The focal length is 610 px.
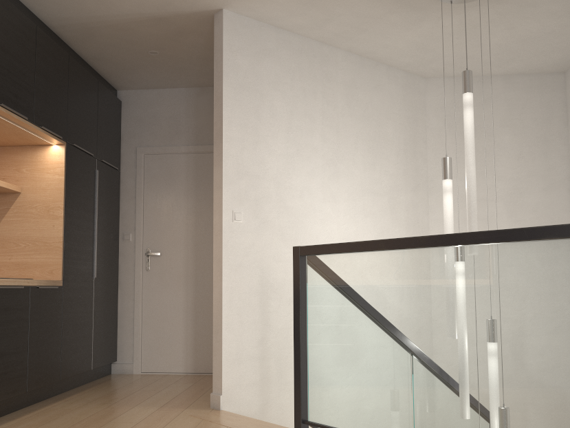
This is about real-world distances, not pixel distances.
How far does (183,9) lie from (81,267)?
2141 mm

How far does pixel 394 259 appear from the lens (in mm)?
2714

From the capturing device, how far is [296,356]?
3112mm

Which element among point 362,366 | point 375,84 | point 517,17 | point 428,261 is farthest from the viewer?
point 375,84

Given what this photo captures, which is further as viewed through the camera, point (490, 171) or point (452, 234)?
point (490, 171)

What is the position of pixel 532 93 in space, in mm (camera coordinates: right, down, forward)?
(2221, -1082, 5596)

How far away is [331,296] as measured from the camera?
118 inches

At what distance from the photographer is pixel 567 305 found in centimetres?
213

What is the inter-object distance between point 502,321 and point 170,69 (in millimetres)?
3921

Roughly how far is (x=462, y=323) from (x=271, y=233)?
2064 mm

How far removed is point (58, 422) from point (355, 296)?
78.2 inches

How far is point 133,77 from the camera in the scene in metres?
5.54

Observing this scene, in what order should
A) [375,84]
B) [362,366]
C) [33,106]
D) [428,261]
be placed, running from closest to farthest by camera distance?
[428,261], [362,366], [33,106], [375,84]

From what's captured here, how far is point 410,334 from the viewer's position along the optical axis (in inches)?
103

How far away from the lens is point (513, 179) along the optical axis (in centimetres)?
552

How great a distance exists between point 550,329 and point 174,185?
4143mm

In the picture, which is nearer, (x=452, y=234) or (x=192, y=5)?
(x=452, y=234)

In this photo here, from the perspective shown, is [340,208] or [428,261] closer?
[428,261]

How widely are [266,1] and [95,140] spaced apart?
1.99 meters

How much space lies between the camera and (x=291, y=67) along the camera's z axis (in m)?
4.59

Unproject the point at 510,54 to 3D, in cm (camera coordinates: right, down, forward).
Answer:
(186, -131, 515)

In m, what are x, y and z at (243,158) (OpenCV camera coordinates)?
(-0.29, -0.38, 4.22)

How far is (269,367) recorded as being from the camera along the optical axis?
13.7ft
